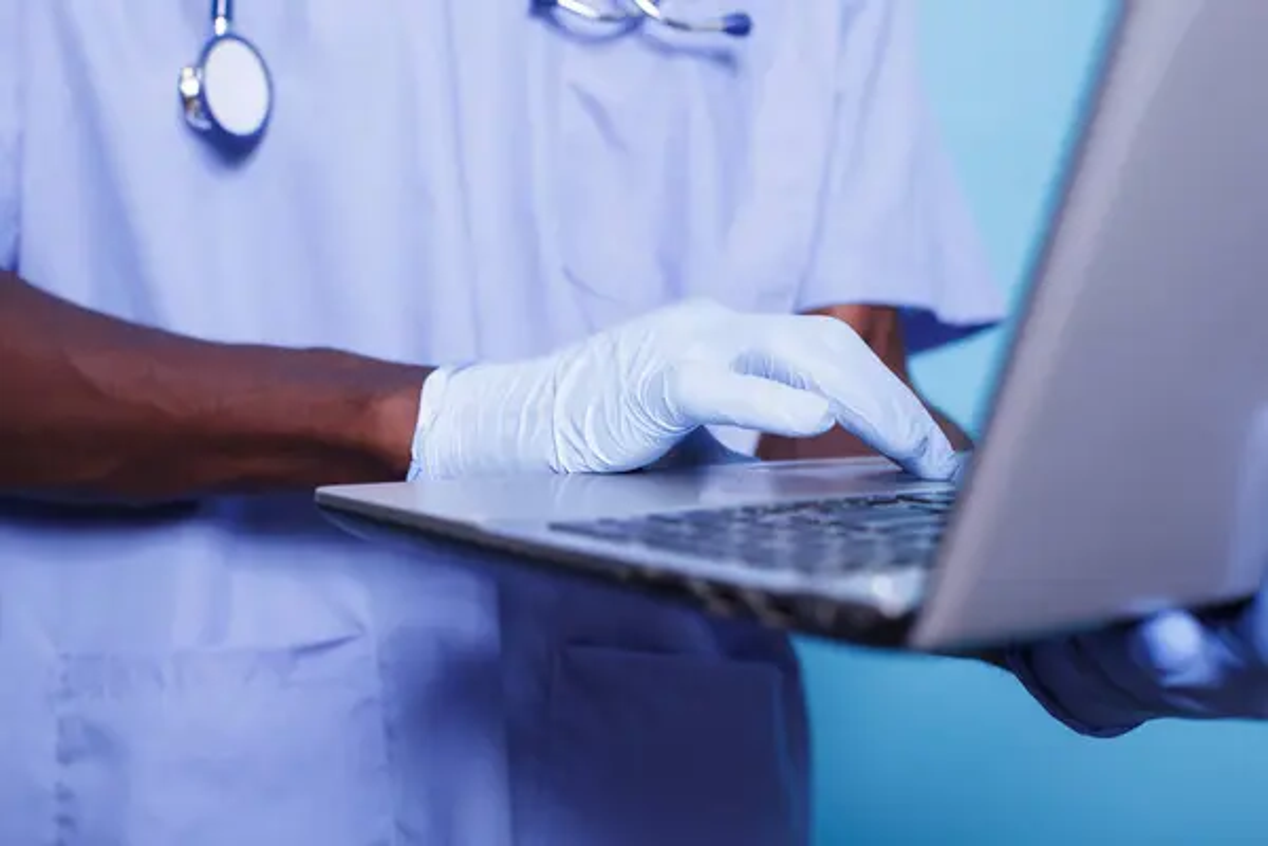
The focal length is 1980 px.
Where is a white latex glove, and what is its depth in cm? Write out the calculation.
Position in the image: (673, 398)
Edge pixels: (419, 415), (901, 381)
Span in the image = √((901 − 419)² + (415 − 381)²) = 483 px
Real span ≈ 21.0 cm
Depth = focal length × real span / span in the image = 1980 × 21.0 / 483 = 86.1 cm
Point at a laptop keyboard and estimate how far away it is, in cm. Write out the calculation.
Position in the image: (793, 534)
Edge pixels: (556, 529), (945, 525)
Span in the image = √((945 − 556)² + (529 − 525)²) = 389 px
Real span ≈ 12.7 cm
Depth = focal length × real span / span in the image = 1980 × 12.7 / 389 = 64.6 cm
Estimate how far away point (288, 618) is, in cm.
92.5
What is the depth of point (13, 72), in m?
0.91
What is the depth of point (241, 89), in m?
0.91
